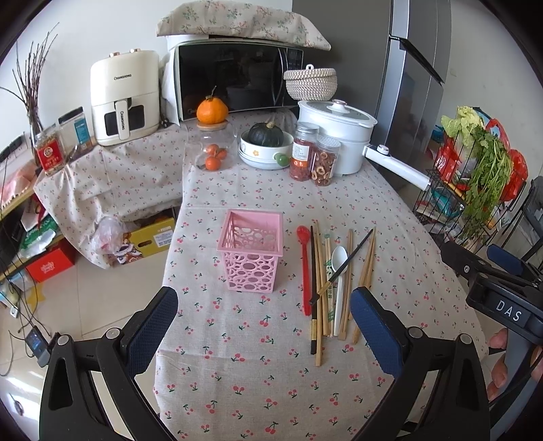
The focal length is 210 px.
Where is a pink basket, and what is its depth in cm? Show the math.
Pixel: (251, 236)
Edges: (246, 291), (253, 210)
Apparent size = √((253 - 246)² + (291 - 210)²) = 81 px
Physical size ≈ 11.9 cm
Distance from the camera = focal length · physical size / apparent size = 210 · 11.9 / 81 = 30.9 cm
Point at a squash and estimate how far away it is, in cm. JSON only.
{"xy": [263, 133], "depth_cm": 52.0}
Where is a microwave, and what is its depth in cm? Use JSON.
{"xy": [244, 69], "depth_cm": 51.9}
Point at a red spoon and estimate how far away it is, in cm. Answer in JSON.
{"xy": [304, 234], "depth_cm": 39.8}
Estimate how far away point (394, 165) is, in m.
0.468
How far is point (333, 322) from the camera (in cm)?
27.2
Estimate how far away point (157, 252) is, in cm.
71.2
